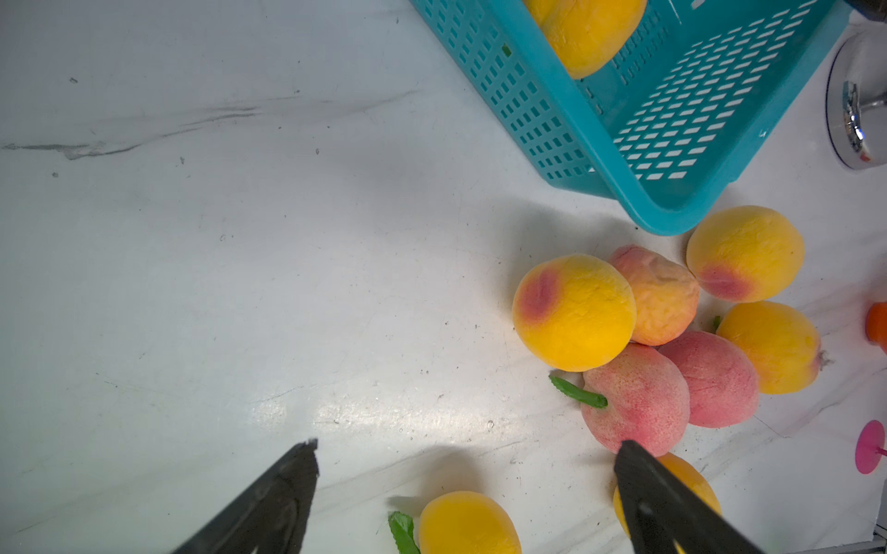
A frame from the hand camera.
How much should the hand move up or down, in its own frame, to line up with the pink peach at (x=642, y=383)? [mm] down 72 mm
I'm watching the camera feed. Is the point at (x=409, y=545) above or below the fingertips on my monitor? below
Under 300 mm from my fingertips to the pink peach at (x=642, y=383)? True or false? true
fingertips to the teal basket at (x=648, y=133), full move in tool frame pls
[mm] right 140 mm, then up 74 mm, then forward 189 mm
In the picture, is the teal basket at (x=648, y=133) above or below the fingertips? above
